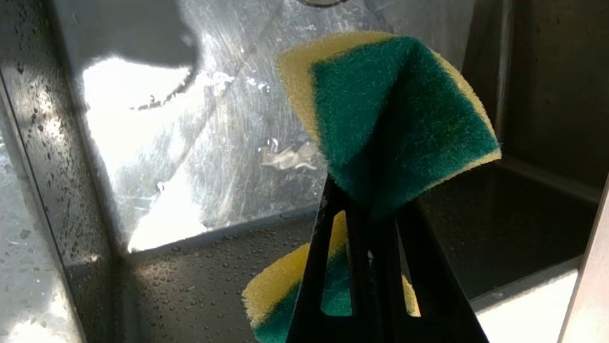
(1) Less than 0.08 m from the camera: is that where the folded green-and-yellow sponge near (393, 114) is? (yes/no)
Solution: no
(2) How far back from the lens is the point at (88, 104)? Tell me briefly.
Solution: About 0.384 m.
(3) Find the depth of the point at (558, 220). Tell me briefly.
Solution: The camera is 0.448 m from the point at (558, 220).
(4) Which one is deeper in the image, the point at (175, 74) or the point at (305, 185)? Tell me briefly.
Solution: The point at (305, 185) is deeper.
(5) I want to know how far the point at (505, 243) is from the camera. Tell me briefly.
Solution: Roughly 0.417 m.
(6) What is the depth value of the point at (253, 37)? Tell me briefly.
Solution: That's 0.430 m.
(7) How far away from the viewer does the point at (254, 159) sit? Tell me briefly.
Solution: The point at (254, 159) sits about 0.457 m away.
